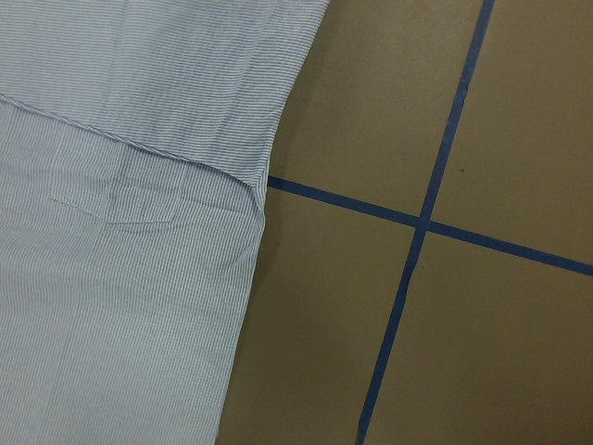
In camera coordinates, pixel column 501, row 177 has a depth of 39.2 cm.
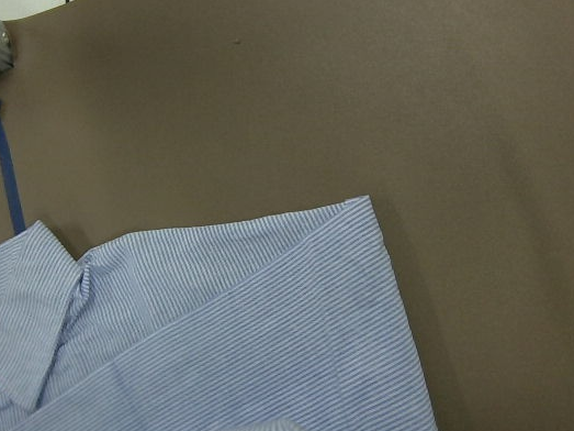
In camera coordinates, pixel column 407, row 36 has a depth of 29.3 cm.
